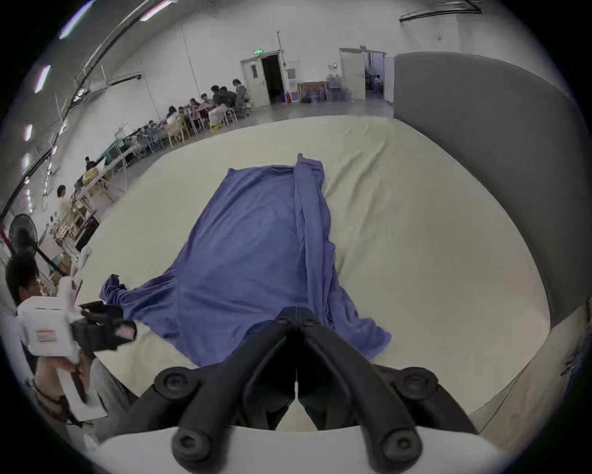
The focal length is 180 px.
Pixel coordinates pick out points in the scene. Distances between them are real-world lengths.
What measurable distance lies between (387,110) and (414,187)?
17.280 feet

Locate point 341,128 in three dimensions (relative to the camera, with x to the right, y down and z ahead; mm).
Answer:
(236, -558, 775)

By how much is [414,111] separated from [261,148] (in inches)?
35.71

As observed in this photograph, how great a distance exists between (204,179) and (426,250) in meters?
0.726

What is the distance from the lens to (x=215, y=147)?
886 mm

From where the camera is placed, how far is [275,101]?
5590 millimetres

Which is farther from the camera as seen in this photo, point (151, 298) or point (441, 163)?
point (441, 163)

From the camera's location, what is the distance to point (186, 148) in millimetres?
1079

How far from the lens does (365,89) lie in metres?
5.187

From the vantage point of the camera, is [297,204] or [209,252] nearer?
[209,252]

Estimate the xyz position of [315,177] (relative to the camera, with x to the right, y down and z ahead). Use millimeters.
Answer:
(54, -162, 457)

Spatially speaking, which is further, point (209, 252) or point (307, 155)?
point (307, 155)

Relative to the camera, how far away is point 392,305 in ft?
0.751

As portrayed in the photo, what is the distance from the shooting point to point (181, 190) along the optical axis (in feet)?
1.899

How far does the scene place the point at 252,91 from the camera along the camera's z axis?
16.424ft

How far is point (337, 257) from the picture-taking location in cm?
29.9

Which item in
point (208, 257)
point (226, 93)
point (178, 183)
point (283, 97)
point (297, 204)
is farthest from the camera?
point (283, 97)

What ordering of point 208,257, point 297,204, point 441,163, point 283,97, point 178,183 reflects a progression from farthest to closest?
point 283,97 > point 178,183 > point 441,163 > point 297,204 > point 208,257

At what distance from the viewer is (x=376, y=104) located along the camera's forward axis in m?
4.271

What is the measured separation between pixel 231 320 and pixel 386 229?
1.076ft

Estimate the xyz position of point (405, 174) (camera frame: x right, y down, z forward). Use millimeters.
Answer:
(332, -189, 442)

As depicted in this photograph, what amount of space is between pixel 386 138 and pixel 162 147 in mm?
6886

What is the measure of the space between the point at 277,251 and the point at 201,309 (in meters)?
0.174
